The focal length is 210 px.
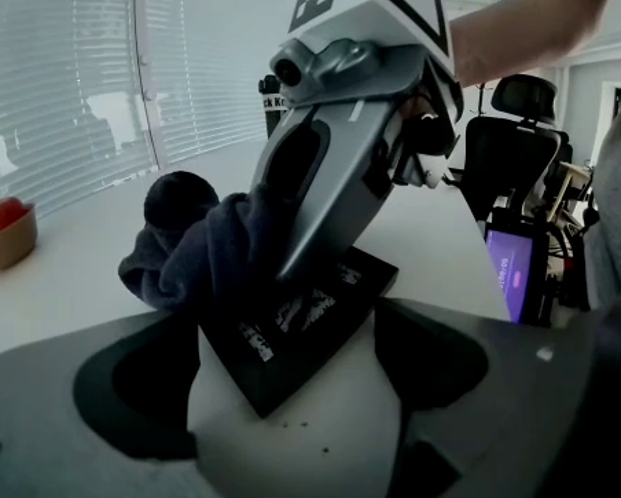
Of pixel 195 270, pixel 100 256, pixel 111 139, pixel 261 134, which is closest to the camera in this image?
pixel 195 270

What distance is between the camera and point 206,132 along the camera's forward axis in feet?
1.898

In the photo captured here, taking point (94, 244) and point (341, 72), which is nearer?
point (341, 72)

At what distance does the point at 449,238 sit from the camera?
0.625 feet

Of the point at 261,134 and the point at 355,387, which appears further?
the point at 261,134

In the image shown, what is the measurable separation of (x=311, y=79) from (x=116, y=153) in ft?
1.863

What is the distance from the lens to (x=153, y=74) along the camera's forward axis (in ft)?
1.107

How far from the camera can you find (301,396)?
8.8cm

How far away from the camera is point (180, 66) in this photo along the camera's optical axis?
0.393 metres

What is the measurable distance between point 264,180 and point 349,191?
0.202 feet

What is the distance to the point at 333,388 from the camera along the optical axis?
0.301ft

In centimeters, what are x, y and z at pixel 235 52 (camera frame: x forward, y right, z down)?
(53.5, -26.9, -74.0)

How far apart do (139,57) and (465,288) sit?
76.4cm

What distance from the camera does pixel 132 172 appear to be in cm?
40.9

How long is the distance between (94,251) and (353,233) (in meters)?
0.257

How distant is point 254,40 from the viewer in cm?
58.2

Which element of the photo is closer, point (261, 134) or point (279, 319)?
point (279, 319)

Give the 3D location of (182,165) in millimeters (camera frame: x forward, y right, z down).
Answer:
(463, -348, -218)

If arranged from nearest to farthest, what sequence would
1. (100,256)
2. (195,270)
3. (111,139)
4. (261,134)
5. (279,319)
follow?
(195,270) < (279,319) < (100,256) < (111,139) < (261,134)

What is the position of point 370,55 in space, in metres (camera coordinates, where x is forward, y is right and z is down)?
(0.081, 0.036, -0.100)

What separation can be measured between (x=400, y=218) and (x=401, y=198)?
57mm

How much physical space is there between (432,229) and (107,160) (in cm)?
67.1

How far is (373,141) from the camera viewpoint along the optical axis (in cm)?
9.1
